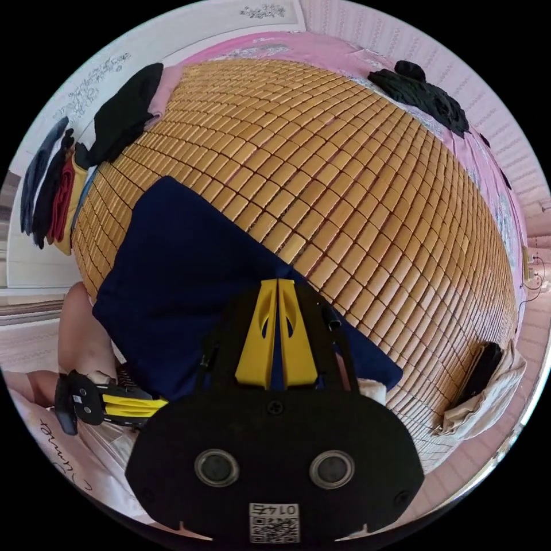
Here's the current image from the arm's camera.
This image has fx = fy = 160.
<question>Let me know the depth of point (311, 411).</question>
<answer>0.042 m</answer>
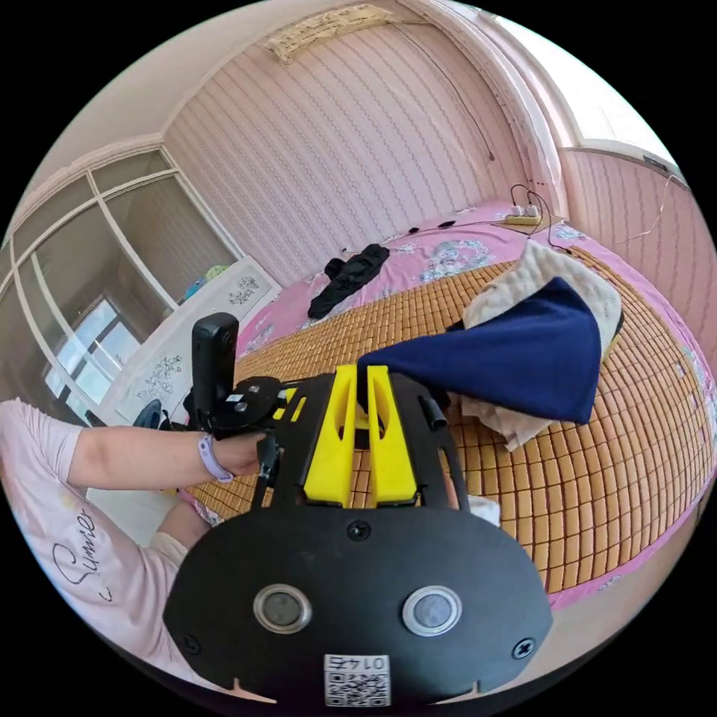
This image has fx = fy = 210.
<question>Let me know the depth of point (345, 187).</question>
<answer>1.286 m</answer>
